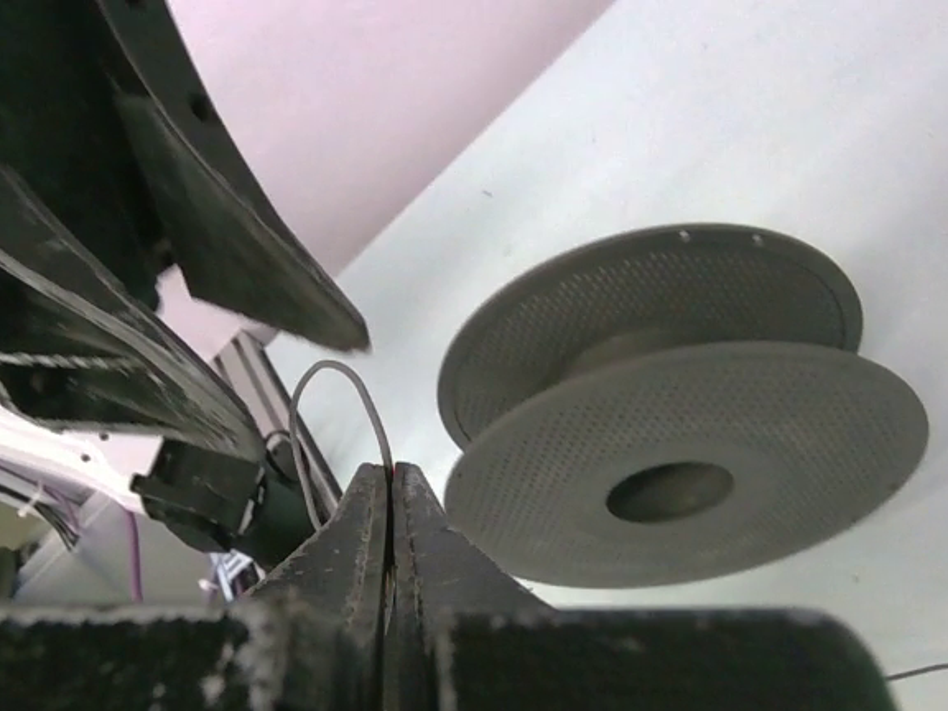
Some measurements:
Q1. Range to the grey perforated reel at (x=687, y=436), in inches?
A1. 11.0 in

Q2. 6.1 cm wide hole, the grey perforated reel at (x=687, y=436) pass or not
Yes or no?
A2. no

